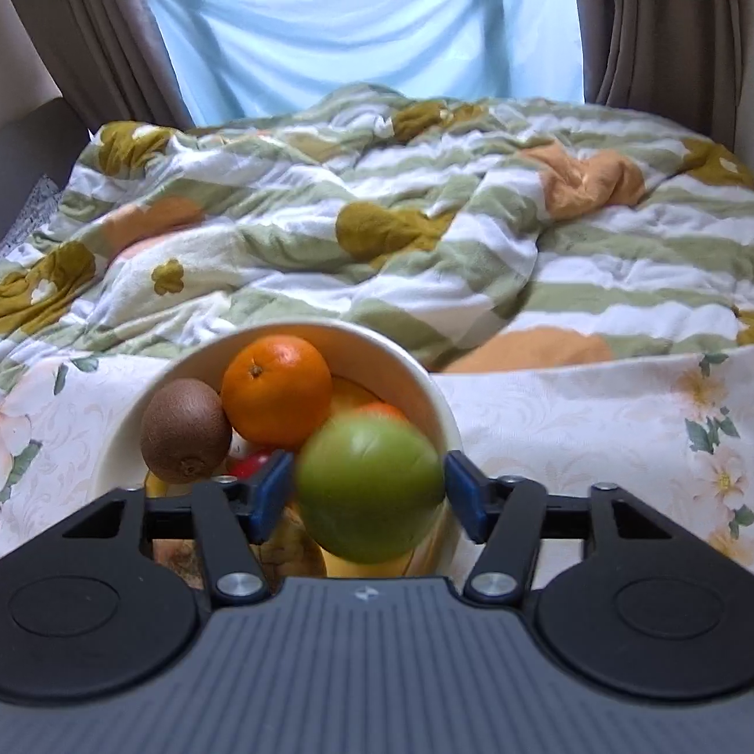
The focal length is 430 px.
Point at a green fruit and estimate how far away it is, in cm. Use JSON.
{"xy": [370, 477], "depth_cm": 11.0}
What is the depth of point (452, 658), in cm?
4.3
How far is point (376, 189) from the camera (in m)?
0.73
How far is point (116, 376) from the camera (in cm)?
30.3
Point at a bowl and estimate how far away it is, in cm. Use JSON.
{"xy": [357, 354], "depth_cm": 22.3}
